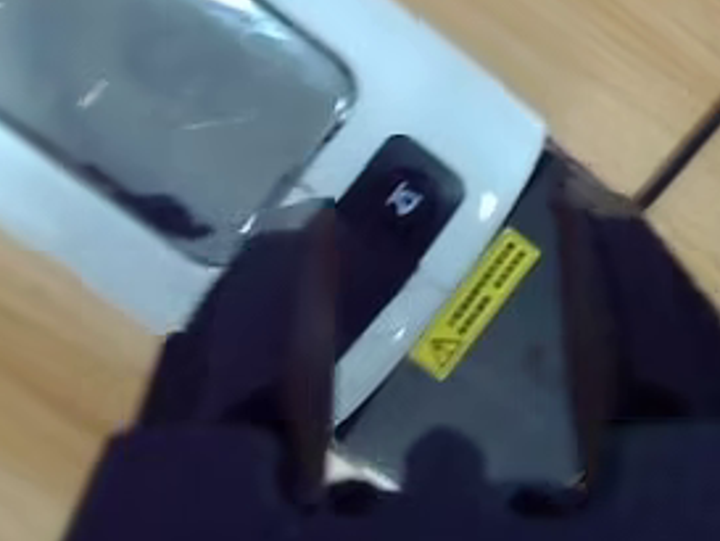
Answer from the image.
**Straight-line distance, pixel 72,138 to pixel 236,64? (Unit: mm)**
roughly 35 millimetres

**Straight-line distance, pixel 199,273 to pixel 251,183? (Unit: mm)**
roughly 22 millimetres

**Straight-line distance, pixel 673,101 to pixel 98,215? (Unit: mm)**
roughly 308 millimetres

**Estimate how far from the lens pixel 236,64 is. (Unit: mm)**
roughly 157 millimetres

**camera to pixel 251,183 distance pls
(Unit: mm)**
roughly 158 millimetres

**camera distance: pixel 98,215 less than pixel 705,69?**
yep

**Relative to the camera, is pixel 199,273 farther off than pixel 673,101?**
nope

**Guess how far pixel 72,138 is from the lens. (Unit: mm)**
roughly 159 millimetres

